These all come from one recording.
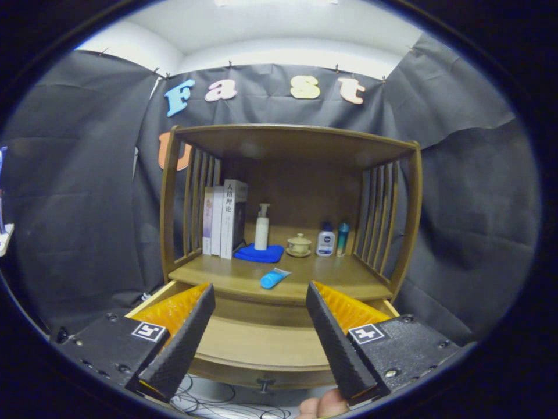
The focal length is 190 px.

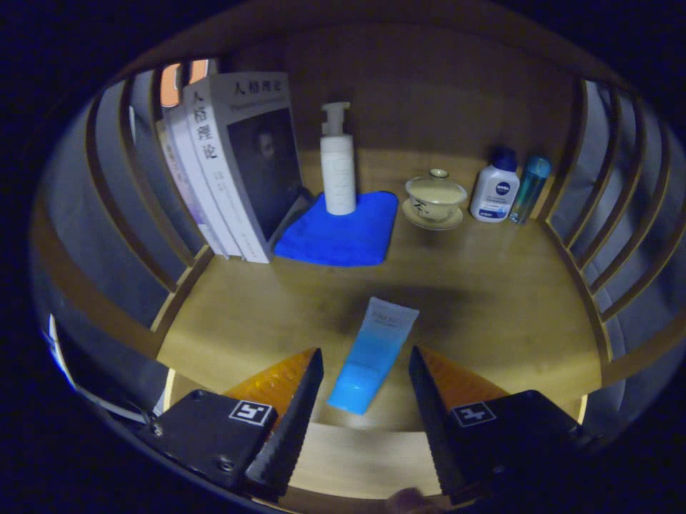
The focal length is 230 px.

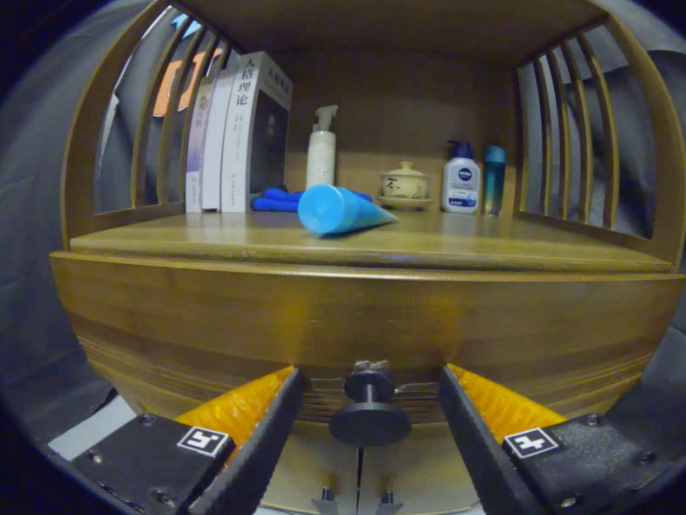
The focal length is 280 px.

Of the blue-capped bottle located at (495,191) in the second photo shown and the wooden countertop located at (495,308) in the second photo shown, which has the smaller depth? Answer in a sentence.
In the depth comparison of the blue-capped bottle located at (495,191) in the second photo shown and the wooden countertop located at (495,308) in the second photo shown, the closer one is the wooden countertop.
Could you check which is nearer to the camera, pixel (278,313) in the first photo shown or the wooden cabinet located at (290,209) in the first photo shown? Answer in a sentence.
Comparing how far pixel (278,313) in the first photo shown and the wooden cabinet located at (290,209) in the first photo shown are from the camera, the nearer is pixel (278,313) in the first photo shown.
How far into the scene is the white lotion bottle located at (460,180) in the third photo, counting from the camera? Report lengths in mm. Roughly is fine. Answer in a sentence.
The white lotion bottle located at (460,180) in the third photo is at a depth of 402mm.
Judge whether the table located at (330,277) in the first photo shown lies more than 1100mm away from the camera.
no
